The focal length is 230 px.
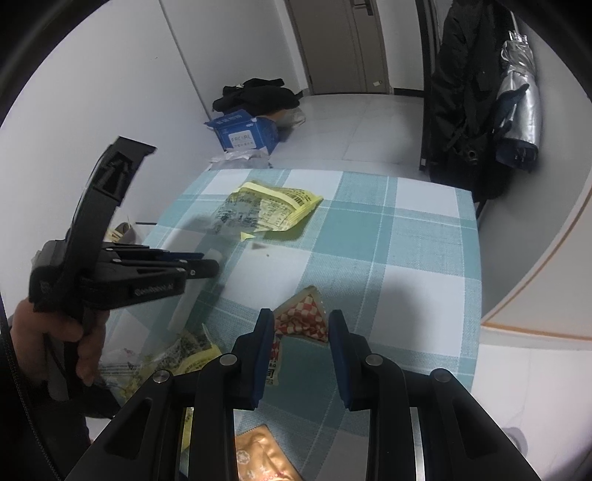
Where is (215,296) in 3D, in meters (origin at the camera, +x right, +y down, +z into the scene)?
(-0.087, 0.041, 0.217)

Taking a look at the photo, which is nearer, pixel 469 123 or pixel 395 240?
pixel 395 240

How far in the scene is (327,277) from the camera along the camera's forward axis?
20.1 cm

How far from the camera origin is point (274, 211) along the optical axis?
0.21 meters

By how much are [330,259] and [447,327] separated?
122 mm

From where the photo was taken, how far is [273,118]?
1.10 m

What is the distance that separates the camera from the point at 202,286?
0.23 meters

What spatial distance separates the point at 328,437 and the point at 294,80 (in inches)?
99.27

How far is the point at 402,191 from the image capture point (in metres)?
0.24

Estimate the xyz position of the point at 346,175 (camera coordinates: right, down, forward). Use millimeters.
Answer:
(58, -105, 277)

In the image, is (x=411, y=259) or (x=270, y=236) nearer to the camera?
(x=411, y=259)

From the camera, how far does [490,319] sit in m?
0.34

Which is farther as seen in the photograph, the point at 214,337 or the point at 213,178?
the point at 213,178

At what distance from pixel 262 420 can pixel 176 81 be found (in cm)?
134.7

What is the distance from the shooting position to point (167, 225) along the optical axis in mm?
313

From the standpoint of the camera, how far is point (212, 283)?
22.7 centimetres

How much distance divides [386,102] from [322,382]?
208.4cm
